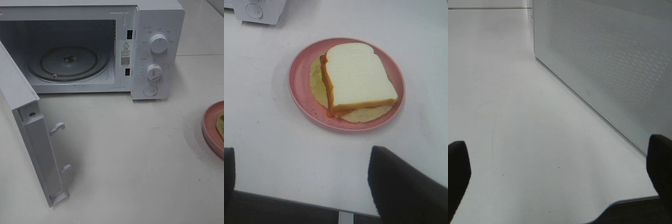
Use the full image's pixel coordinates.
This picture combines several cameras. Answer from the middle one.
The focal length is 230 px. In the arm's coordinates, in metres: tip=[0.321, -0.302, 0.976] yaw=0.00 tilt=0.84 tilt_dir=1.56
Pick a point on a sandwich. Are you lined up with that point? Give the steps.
Sandwich: pixel (355, 77)
Spot straight below the gripper: (296, 203)
Offset right in the image ≈ 0.100 m
Offset up in the image ≈ 0.192 m
Image right, in the arm's axes = (cos(yaw), sin(yaw)) = (cos(0.00), sin(0.00)) = (1.000, 0.000)
Image up, in the arm's axes = (-sin(yaw), cos(yaw)) = (0.000, 1.000)
Move = offset right × image right + offset up × image up = 0.100 × (1.000, 0.000) + 0.192 × (0.000, 1.000) = (0.100, 0.192) m
Goal = tip + move = (0.321, -0.302) + (0.100, 0.192) = (0.421, -0.110) m
Distance to move = √(0.100² + 0.192²) = 0.216 m
Lined up (within 0.02 m)? 0.216 ≥ 0.02, so no
